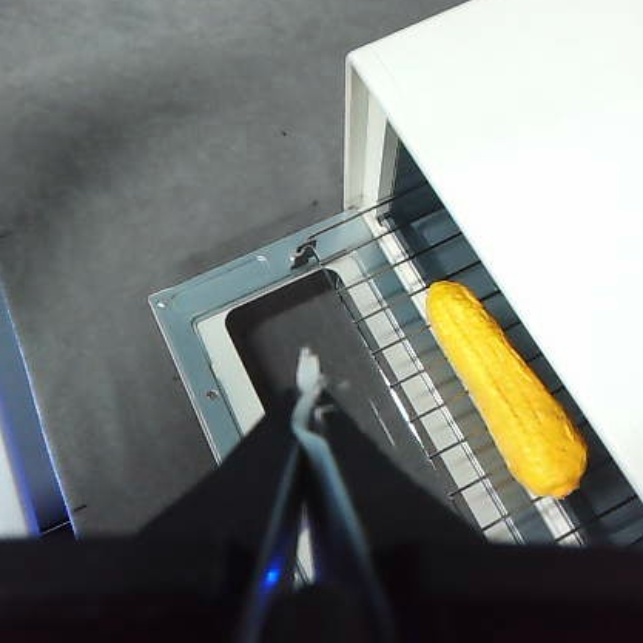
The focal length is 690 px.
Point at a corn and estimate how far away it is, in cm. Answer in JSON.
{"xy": [540, 446], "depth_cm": 36.0}
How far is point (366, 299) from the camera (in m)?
0.49
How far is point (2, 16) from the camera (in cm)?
63.0
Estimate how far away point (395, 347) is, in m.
0.49
